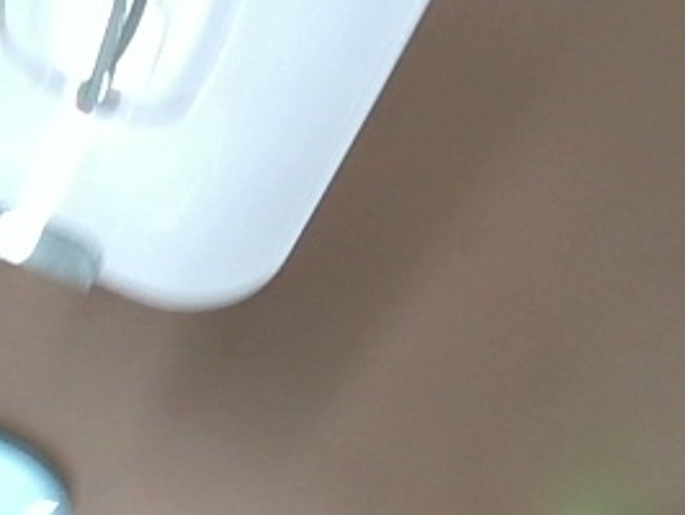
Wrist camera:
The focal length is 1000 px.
What's the distance from my viewpoint to the surface at (572,191)? Round it. Use a full sentence.
Judging by eye, the surface at (572,191) is 26 in from the camera.
Who's farther from the camera here, the surface at (410,19) or the surface at (397,184)? Use a full sentence.
Measured from the camera, the farther of the surface at (410,19) and the surface at (397,184) is the surface at (397,184).
I want to know how far the surface at (348,248) is from the camera. Round it. Use a full sentence.
Judging by eye, the surface at (348,248) is 28 in from the camera.
Depth estimate for the surface at (163,276), please. Round it. Use a full sentence.
The z-distance from the camera to the surface at (163,276) is 21 in.
If you measured from the camera, how much farther would the surface at (603,400) be than the surface at (233,248)? Round it. Use a full sentence.
The surface at (603,400) sits deeper in the scene than the surface at (233,248), by 10 in.
